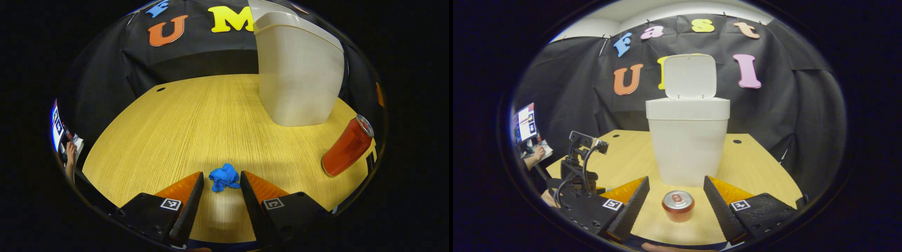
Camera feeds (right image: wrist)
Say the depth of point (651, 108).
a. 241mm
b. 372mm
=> a. 241mm
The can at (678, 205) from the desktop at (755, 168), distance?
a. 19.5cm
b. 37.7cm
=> b. 37.7cm
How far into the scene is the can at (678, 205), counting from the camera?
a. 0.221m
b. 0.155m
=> b. 0.155m
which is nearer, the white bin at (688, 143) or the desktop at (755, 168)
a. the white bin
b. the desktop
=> a. the white bin
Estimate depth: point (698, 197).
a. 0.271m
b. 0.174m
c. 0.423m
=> a. 0.271m
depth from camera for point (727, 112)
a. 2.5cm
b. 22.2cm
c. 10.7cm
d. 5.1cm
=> b. 22.2cm
